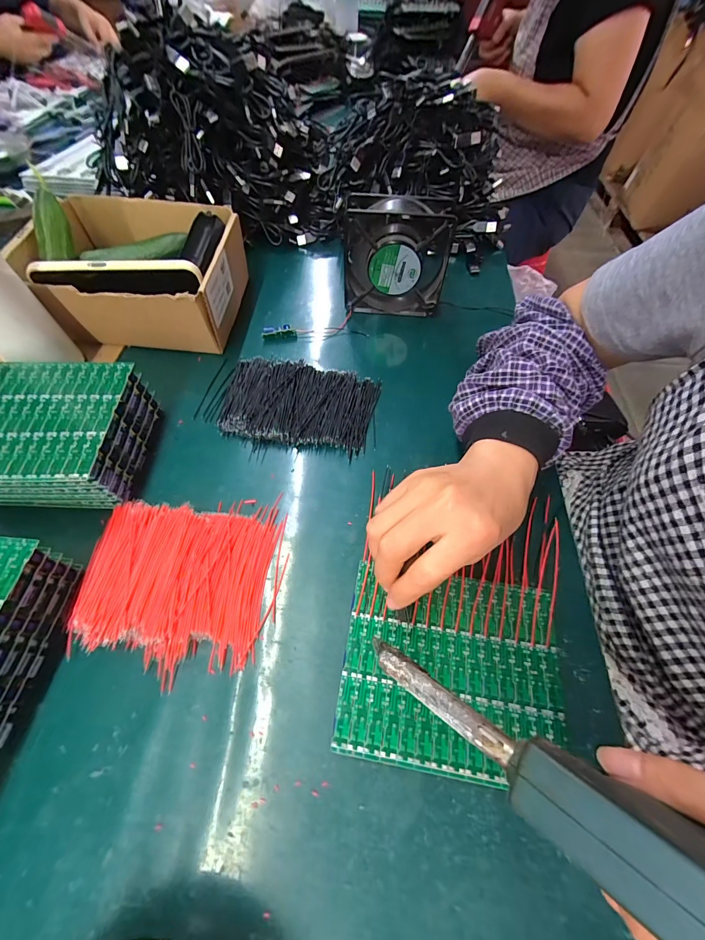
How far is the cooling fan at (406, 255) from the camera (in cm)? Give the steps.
Edge pixels: (399, 195), (399, 316)
Actual size ~ 14.8 cm
Size in pixels = 316 - 195 = 121 px
Focal length ~ 350 px
Depth = focal length * actual size / size in pixels = 350 * 14.8 / 121 = 42.8 cm
